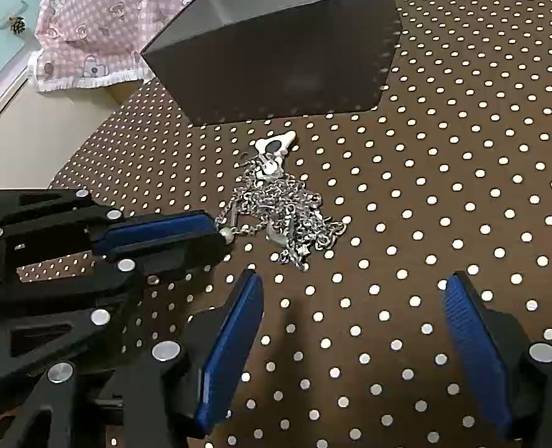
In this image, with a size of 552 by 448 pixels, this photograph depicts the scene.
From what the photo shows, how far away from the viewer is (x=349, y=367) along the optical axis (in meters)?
0.127

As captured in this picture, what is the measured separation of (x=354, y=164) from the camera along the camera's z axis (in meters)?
0.179

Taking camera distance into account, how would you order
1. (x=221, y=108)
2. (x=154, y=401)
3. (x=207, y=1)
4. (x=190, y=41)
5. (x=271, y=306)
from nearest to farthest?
(x=154, y=401) < (x=271, y=306) < (x=190, y=41) < (x=221, y=108) < (x=207, y=1)

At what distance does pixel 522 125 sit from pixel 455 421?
12.9 centimetres

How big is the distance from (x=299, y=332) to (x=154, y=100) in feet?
0.914

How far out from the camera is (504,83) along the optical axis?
16.0 cm

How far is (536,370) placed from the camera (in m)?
0.060

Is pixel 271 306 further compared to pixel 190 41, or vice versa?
pixel 190 41

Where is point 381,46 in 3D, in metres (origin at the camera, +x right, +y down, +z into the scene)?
(0.057, -0.100, 0.194)

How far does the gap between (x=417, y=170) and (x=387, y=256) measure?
4.4 cm

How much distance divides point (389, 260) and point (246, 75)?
0.435 ft

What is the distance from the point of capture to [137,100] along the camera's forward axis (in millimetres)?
365

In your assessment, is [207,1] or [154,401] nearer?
[154,401]

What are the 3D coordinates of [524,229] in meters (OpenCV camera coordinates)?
(0.090, 0.004, 0.120)

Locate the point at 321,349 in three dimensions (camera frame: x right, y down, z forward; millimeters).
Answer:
(15, 46, 136)

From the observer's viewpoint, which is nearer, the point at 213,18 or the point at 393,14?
the point at 393,14

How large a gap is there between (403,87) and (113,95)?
43.31 inches

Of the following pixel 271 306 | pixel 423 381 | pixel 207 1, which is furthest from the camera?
pixel 207 1

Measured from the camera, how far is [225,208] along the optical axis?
8.02 inches

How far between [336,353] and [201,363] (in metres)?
0.066

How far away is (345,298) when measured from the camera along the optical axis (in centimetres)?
14.3

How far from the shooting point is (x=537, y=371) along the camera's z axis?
6.0 centimetres

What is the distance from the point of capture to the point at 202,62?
209mm
